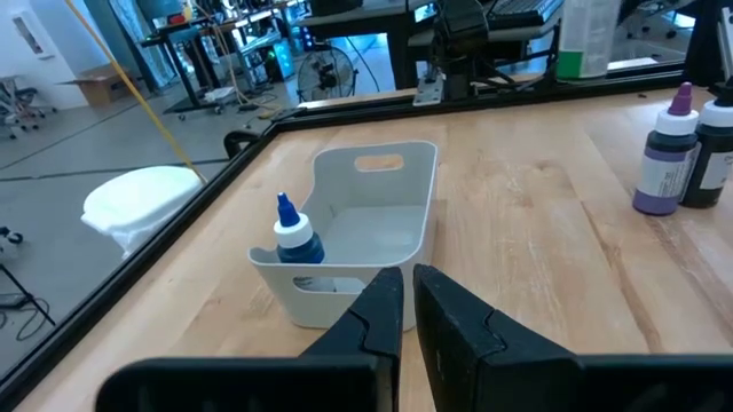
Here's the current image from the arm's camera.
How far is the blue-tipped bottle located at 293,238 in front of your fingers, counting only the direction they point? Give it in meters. 0.156 m
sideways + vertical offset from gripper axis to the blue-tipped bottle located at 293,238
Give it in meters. 0.067 m left, then 0.058 m down
